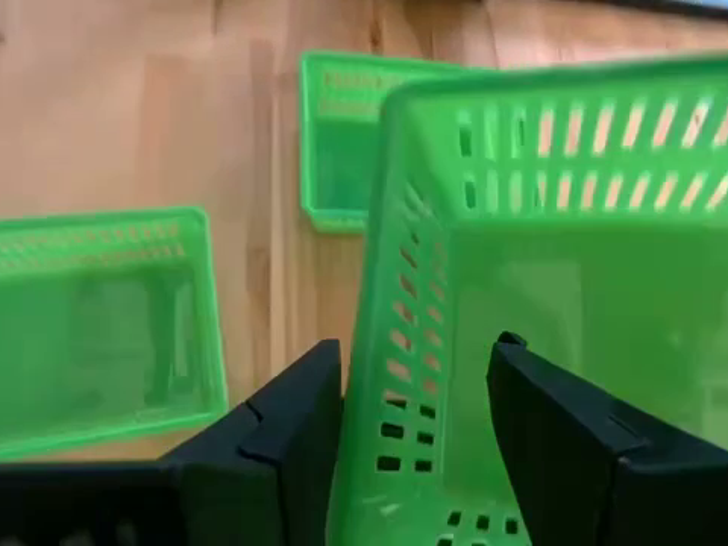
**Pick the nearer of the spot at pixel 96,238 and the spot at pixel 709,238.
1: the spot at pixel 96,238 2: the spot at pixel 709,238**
2

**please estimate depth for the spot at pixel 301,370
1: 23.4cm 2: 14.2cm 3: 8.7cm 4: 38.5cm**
3

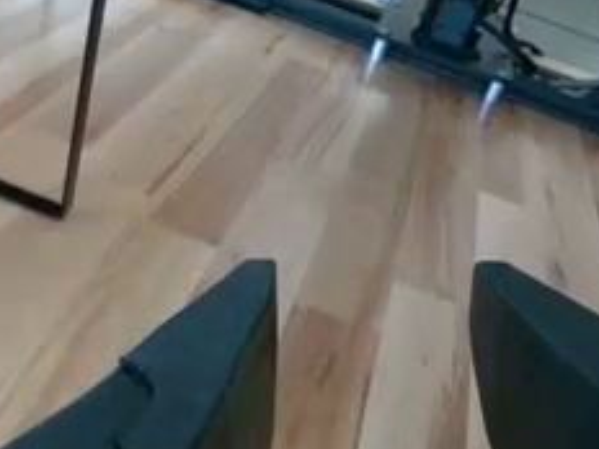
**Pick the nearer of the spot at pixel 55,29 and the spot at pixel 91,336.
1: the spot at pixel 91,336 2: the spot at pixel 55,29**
1

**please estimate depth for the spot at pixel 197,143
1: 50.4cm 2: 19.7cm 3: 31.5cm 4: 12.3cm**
1

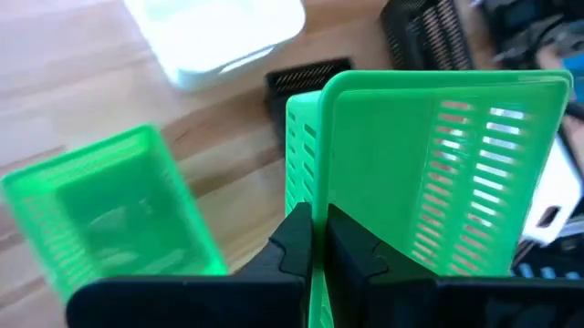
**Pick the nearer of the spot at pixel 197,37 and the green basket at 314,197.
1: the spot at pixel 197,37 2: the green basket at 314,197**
2

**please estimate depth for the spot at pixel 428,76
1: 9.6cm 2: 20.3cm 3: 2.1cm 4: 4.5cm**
1

